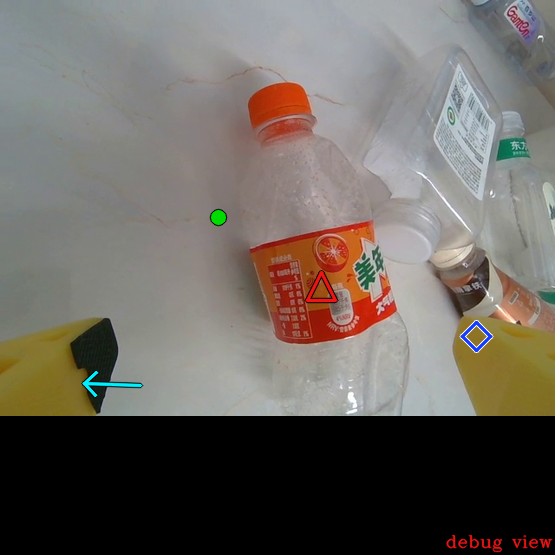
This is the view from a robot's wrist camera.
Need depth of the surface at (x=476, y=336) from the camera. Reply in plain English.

Looks like 8.2 centimetres.

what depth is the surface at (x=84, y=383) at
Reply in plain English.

It's about 8.2 centimetres away.

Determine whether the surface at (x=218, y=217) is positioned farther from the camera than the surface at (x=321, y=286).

yes

